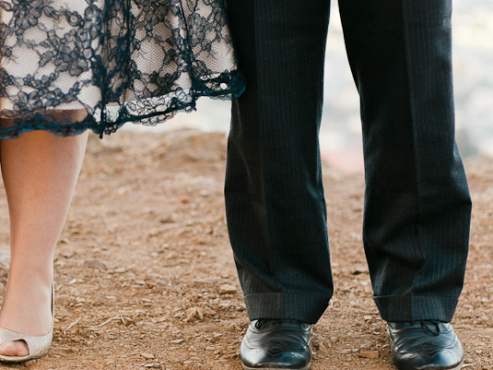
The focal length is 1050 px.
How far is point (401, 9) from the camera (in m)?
1.561
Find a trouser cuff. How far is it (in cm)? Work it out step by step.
Pixel: (281, 303)
Endpoints: (243, 294), (324, 310)
Apparent size = √((324 - 243)² + (310 - 294)²) = 83 px
True size ≈ 13.2 cm
Depth = focal length · true size / apparent size = 1050 · 13.2 / 83 = 167.0 cm
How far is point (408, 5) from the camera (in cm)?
155.7
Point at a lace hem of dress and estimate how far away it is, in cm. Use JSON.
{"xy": [14, 125], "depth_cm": 150.4}
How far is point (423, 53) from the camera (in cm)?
156.8
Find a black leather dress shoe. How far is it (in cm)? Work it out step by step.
Pixel: (276, 347)
Endpoints: (240, 350), (310, 344)
Apparent size = √((310 - 240)² + (350 - 344)²) = 70 px
True size ≈ 10.9 cm
Depth = focal length · true size / apparent size = 1050 · 10.9 / 70 = 163.5 cm
